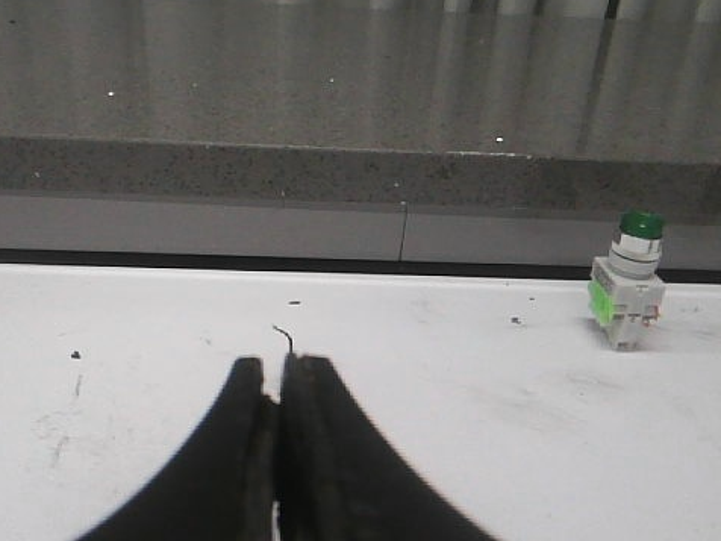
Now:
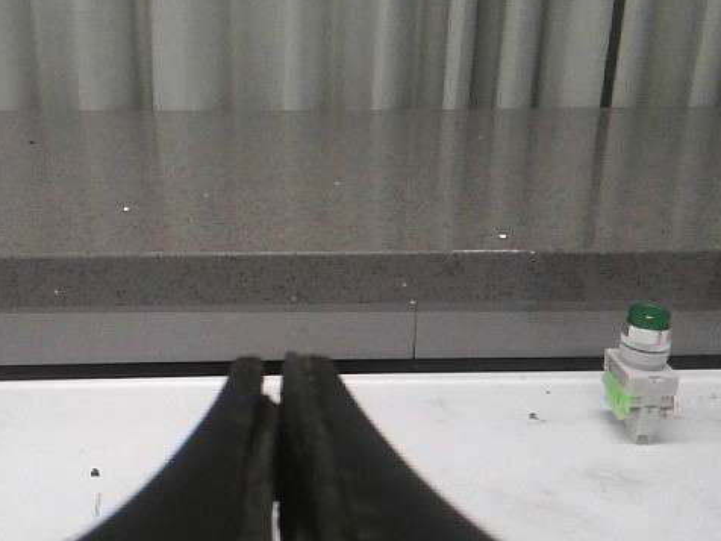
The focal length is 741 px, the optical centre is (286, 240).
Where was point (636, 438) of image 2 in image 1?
[617, 345]
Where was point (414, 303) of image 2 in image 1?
[404, 205]
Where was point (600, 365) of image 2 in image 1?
[587, 274]
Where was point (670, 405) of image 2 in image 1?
[653, 314]
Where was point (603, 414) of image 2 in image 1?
[586, 321]
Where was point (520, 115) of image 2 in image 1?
[522, 22]
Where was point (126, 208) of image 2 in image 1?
[111, 93]
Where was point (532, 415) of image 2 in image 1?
[514, 320]
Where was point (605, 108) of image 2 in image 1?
[609, 19]
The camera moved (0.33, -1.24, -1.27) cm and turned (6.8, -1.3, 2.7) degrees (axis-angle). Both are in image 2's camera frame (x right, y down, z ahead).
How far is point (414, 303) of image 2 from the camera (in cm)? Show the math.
In image 1: (404, 205)
Lens distortion: small
With the camera's turn undone = (404, 205) rotated by (-6.8, 1.3, -2.7) degrees = (422, 287)
Parallax in y = 287 - 303 = -16 px
Pixels from centre = 287 - 240 = 47 px
Depth = (focal length * move down - pixels from centre * move ahead) / parallax = (741 * (-1.24) - 47 * (-1.27)) / (-16) = (-918.84 - (-59.69)) / (-16) = -859.15 / (-16) = 53.7 cm
